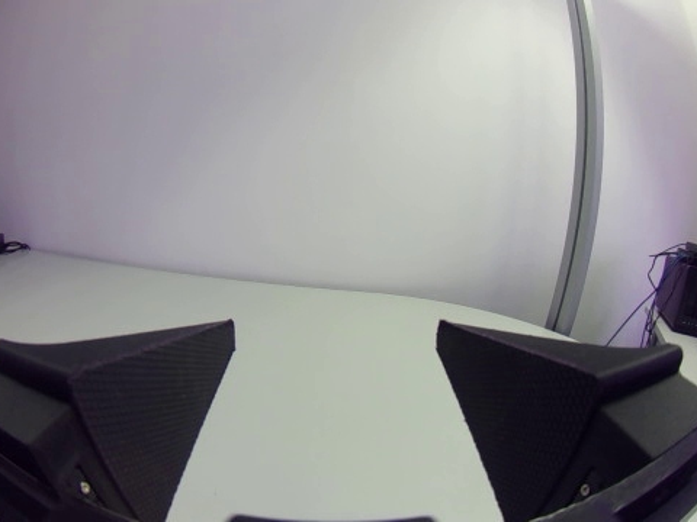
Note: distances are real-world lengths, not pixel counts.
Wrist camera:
The estimated distance from the spot at pixel (385, 271) to the spot at pixel (485, 61) is 620 mm.
The spot at pixel (291, 297) lies at roughly 705 mm from the camera.
From the lens, the spot at pixel (485, 61) is about 696 mm away.
The range from the camera to the spot at pixel (286, 206) is 762 mm.
The estimated depth of the spot at pixel (456, 170) from the camera is 769 mm.
As far as I can tell, the spot at pixel (77, 390) is 39 mm from the camera.
